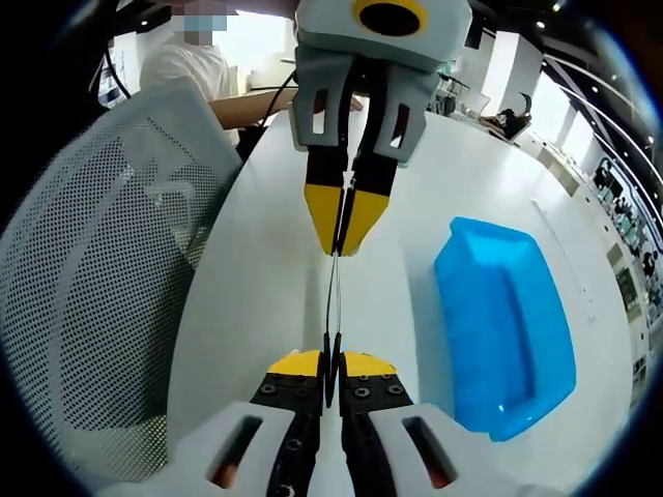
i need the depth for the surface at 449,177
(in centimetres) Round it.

30

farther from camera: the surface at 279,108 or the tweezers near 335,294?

surface at 279,108

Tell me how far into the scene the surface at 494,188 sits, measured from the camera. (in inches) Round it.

12

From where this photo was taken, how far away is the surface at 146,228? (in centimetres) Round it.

14

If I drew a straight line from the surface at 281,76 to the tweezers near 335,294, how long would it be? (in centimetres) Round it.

441

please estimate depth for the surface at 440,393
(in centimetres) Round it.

12

